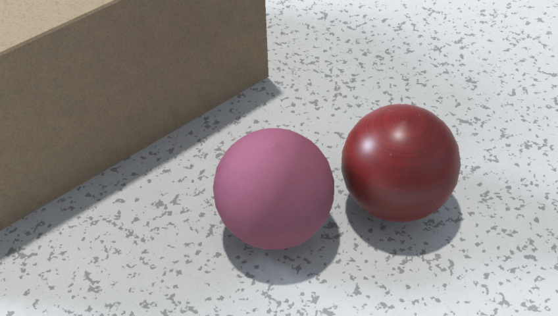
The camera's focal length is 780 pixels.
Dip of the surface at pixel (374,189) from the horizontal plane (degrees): 77
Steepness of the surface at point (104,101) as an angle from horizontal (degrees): 90
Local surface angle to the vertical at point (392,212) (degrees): 12
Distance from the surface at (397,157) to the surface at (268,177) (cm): 4.4
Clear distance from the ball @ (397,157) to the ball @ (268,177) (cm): 0.5
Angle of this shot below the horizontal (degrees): 45
